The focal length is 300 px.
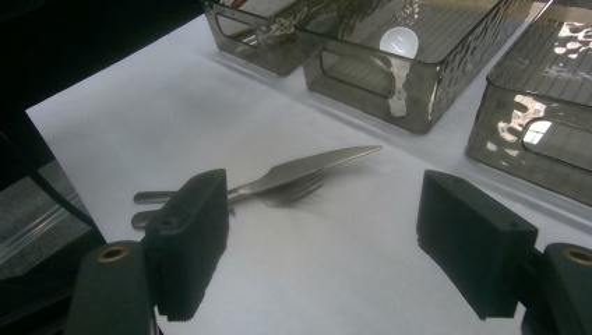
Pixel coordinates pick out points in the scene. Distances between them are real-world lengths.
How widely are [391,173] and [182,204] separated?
21.8 centimetres

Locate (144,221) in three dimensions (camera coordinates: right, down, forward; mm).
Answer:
(-136, 48, 271)

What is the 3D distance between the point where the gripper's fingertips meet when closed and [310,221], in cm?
13.9

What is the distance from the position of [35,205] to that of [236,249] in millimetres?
1383

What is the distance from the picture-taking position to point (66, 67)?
1.040 metres

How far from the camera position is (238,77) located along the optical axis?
0.404 metres

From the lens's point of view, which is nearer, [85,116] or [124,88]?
[85,116]

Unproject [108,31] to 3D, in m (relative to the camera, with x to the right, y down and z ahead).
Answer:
(-0.626, -0.456, 1.005)

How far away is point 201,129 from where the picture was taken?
34.8 centimetres

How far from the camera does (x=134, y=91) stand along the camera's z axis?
426 millimetres

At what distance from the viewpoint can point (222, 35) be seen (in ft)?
1.362

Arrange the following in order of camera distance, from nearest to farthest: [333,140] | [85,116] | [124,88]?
1. [333,140]
2. [85,116]
3. [124,88]

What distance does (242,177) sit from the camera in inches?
11.41

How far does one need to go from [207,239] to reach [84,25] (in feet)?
4.010

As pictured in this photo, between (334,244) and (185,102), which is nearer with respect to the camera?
(334,244)

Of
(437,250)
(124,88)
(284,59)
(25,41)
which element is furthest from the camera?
(25,41)

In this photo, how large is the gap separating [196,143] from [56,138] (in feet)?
0.666

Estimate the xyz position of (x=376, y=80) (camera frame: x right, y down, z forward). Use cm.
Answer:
(7.2, -7.9, 27.2)

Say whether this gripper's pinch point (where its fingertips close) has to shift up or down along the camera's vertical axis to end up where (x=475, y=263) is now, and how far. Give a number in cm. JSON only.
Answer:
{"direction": "down", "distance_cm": 1.7}

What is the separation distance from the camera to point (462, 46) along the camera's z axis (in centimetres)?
24.4

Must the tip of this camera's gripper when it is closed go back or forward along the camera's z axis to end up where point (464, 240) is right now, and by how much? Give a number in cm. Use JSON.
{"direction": "back", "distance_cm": 3.3}

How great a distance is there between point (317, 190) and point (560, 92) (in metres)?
0.251

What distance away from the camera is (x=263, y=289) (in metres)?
0.218

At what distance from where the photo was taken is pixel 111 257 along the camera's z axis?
0.064 meters

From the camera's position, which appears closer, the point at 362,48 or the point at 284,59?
the point at 362,48

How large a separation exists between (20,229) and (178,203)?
148.7cm

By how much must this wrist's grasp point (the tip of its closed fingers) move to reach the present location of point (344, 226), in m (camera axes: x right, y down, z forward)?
(0.029, 0.040, 0.126)
